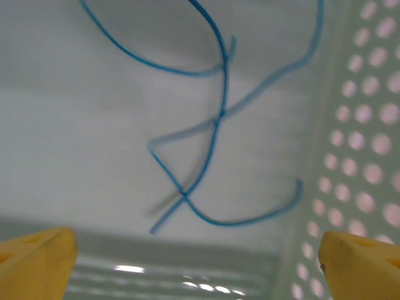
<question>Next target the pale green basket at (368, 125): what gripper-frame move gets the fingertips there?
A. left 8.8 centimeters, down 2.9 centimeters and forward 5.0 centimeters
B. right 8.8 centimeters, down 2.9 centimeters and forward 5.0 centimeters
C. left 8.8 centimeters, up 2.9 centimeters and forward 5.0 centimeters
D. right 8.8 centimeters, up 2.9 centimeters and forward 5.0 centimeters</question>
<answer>D</answer>
